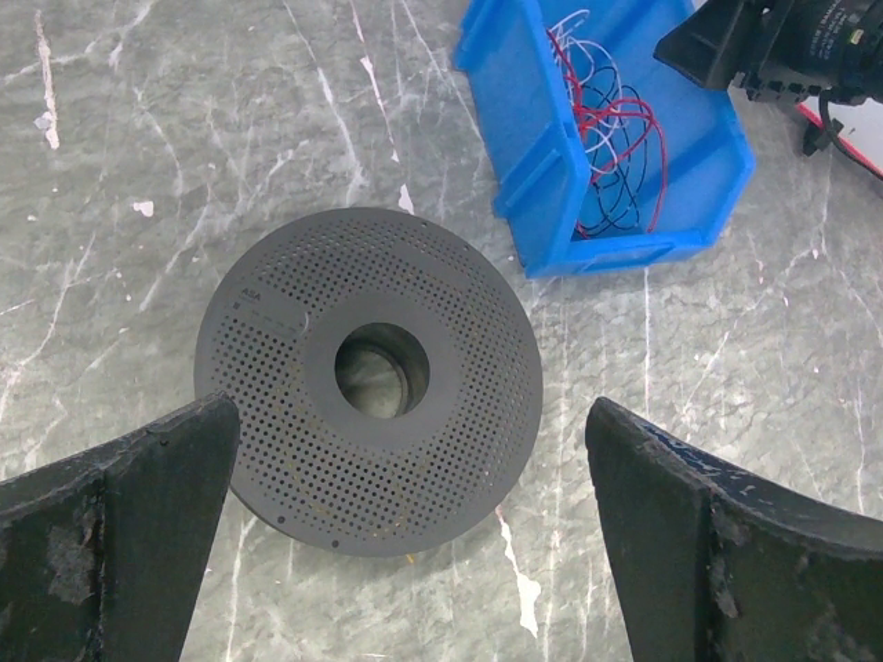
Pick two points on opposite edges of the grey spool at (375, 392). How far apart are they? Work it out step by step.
True size ~ 19.6 cm
Edge pixels: (309, 217), (433, 545)
Apparent size = sqrt((433 - 309)**2 + (545 - 217)**2) = 351 px
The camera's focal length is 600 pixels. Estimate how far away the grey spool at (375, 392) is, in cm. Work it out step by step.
Depth = focal length * true size / apparent size = 600 * 19.6 / 351 = 33.5 cm
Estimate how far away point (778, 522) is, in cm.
7.1
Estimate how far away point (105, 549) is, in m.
0.089
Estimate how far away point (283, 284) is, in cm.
32.9
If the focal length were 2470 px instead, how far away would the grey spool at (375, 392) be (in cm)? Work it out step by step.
Depth = focal length * true size / apparent size = 2470 * 19.6 / 351 = 137.9 cm
